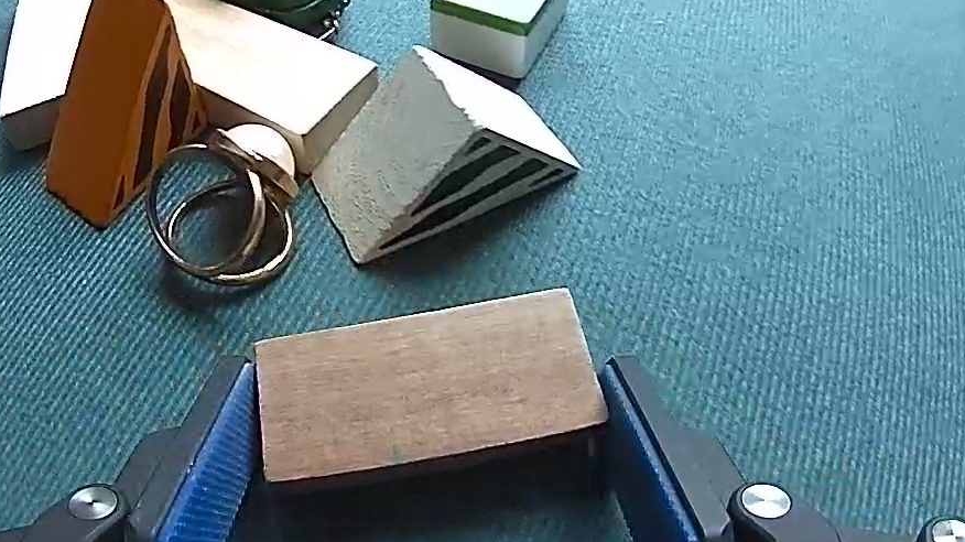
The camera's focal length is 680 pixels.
The camera is separated from the wooden block seen at (396, 392) by 0.113 m.
The real-world length of the wooden block seen at (396, 392) comes to approximately 0.059 m.
